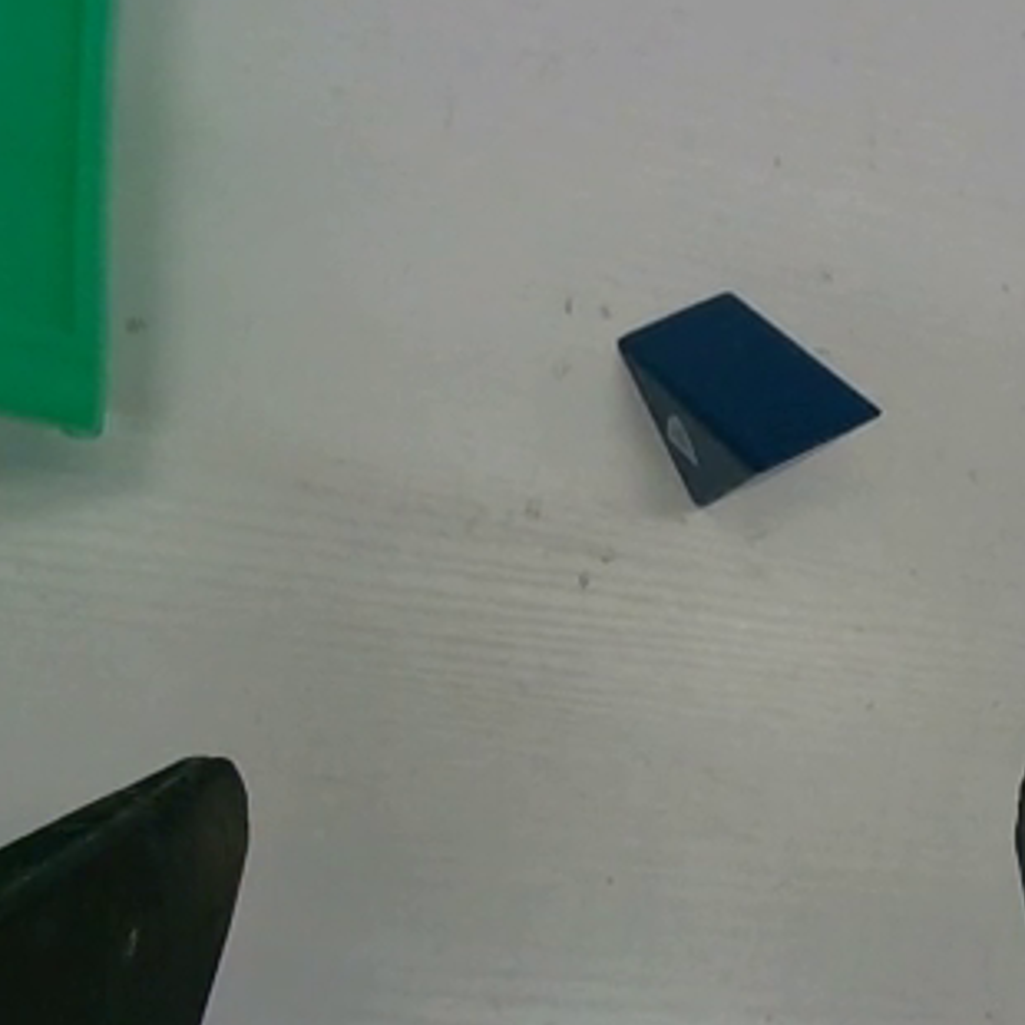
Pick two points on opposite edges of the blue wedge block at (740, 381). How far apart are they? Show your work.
Physical span ≈ 3.5 cm
Opposite edges: (656, 425), (806, 348)
Span in pixels = √((806 - 656)² + (425 - 348)²) = 169 px
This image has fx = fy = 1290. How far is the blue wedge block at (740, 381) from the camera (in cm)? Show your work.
Depth = focal length · physical span / span in pixels = 1290 · 3.5 / 169 = 26.7 cm
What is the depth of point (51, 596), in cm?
24.4
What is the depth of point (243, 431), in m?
0.26
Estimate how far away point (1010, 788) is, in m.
0.30
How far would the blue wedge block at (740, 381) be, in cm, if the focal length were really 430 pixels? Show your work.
Depth = focal length · physical span / span in pixels = 430 · 3.5 / 169 = 8.9 cm
